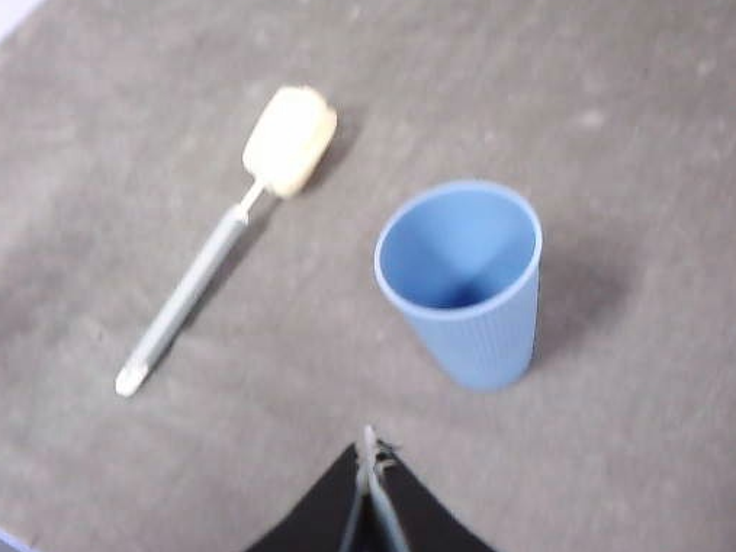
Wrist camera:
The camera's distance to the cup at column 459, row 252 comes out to 369 mm.
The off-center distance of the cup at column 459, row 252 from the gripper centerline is 52 mm to the right.
